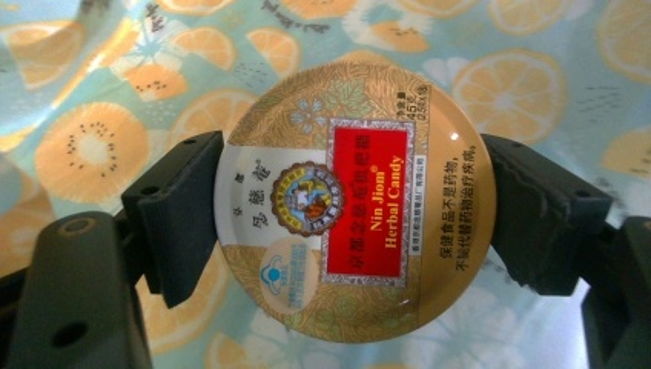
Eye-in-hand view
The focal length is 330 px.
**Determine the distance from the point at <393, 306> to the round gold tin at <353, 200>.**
1.0 inches

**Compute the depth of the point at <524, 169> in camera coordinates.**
2.8 inches

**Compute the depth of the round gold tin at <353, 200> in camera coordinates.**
2.9 inches

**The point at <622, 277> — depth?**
2.1 inches

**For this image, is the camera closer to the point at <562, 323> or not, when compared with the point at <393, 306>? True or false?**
False

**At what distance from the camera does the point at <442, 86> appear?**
6.3 inches

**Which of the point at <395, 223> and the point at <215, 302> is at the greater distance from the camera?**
The point at <215, 302>

